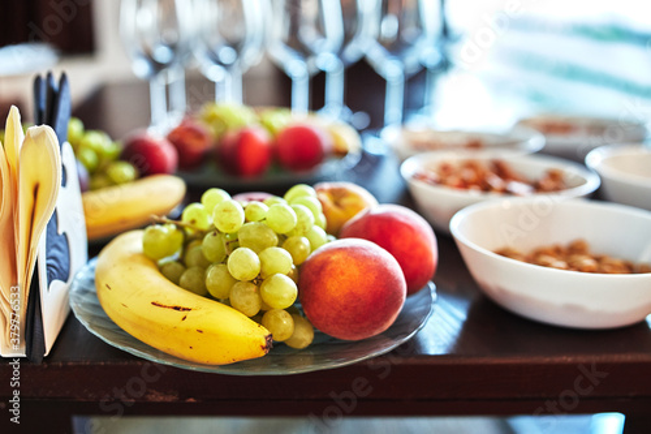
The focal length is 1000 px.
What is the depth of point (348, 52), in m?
1.34
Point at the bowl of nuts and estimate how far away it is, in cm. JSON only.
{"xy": [488, 180], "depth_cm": 99.5}
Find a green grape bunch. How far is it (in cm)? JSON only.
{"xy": [245, 254], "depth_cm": 67.0}
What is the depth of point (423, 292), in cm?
76.2
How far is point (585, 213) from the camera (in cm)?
88.4
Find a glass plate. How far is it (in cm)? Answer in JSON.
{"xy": [268, 362], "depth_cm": 66.4}
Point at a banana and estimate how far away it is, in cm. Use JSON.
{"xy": [171, 309], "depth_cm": 66.8}
